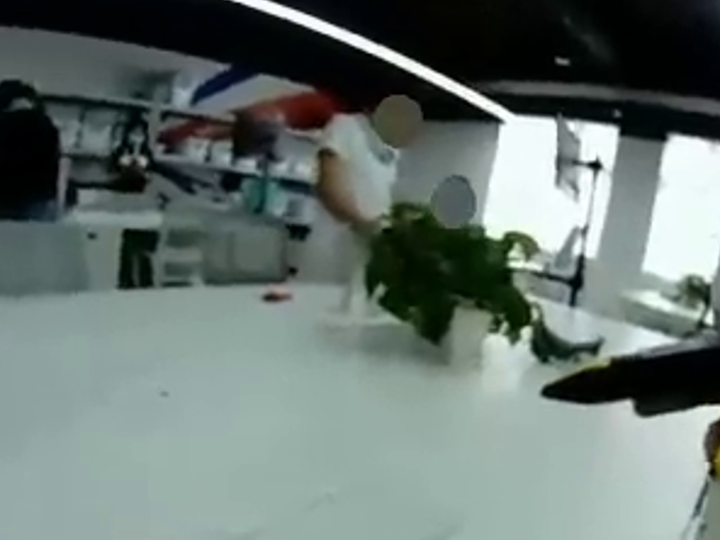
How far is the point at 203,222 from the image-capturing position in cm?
304.8

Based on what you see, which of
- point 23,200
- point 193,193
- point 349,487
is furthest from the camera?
point 193,193

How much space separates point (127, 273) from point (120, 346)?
2.373 m

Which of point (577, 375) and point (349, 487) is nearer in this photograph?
point (577, 375)

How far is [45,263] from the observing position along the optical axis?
1083 mm

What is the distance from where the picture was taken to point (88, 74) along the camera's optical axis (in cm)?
434.8

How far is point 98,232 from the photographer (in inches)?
107.93

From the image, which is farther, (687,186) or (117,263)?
(687,186)

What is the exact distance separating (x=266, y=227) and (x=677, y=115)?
4.381 metres

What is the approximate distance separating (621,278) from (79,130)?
5584 mm

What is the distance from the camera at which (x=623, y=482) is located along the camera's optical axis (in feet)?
1.786

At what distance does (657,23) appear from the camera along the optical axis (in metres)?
3.176

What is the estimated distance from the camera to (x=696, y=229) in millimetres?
4399

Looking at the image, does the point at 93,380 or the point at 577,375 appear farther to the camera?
the point at 93,380

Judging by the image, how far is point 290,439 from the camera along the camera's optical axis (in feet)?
1.838

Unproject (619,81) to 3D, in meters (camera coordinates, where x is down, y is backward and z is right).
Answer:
(-2.028, -4.578, 2.578)

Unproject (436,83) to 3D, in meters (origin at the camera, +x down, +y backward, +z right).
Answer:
(-2.184, -5.699, 0.850)

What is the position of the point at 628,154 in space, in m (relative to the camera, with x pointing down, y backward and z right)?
(-1.328, -4.912, 2.823)

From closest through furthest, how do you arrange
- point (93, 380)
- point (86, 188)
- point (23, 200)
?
point (93, 380), point (23, 200), point (86, 188)

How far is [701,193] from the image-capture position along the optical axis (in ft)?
14.458

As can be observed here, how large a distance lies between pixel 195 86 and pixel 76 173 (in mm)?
1544

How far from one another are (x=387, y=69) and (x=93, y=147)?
3265 millimetres

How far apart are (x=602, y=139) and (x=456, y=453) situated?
17.884 ft
